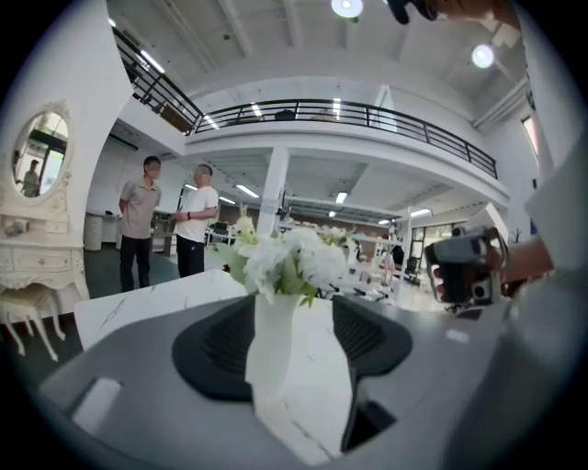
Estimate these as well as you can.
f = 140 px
Check whether the distance from the camera to the point at x=299, y=184 is below 7 m. Yes or no? -> yes
Please tell me the depth of the point at x=176, y=195 as seen from the camera. [meters] -> The point at x=176, y=195 appears at a camera distance of 3.46 m.
Taking depth into account, what's the distance between the point at x=295, y=162 and the point at x=176, y=195 (meters)? -> distance from the point at x=295, y=162 to the point at x=176, y=195 is roughly 3.72 m
What is the true 3D distance from the point at x=198, y=127 to the point at x=355, y=208 (meters)? -> The estimated distance from the point at x=355, y=208 to the point at x=198, y=127 is 4.07 m.
Need the farther of the point at x=318, y=184 and the point at x=295, y=162 from the camera. -> For the point at x=318, y=184 versus the point at x=295, y=162, the deeper object is the point at x=318, y=184.
Please identify which of the point at x=355, y=208 and the point at x=374, y=281 is nearest the camera. -> In the comparison between the point at x=355, y=208 and the point at x=374, y=281, the closer to the camera is the point at x=355, y=208.
Give me the depth of the point at x=198, y=127. [meters] -> The distance between the lens and the point at x=198, y=127 is 2.58 m.
